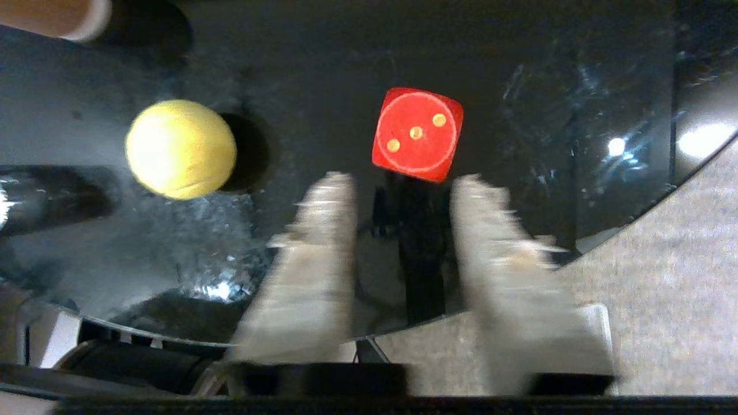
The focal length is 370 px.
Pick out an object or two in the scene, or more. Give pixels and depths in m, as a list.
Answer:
- ball [181,148]: 0.232 m

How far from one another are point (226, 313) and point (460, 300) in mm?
185

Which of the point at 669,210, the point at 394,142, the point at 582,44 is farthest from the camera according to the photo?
the point at 669,210

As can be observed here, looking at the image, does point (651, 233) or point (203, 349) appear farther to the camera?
point (651, 233)

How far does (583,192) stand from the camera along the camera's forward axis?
25.8cm

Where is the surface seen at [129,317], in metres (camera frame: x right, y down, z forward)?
(-0.203, 0.092, 0.308)

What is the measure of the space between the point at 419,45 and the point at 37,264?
1.193 ft

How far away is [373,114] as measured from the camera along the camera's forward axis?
0.27 m

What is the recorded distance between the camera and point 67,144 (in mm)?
303

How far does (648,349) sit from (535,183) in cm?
62.8

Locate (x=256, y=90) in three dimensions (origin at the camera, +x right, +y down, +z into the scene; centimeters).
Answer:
(-8.7, -9.0, 28.1)

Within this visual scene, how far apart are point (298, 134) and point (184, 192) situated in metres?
0.09

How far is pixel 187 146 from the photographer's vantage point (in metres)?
0.23

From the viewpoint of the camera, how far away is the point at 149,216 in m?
0.30

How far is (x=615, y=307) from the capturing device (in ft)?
2.20

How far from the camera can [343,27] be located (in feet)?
0.89

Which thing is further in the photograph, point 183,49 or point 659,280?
point 659,280

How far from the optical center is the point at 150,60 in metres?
0.29
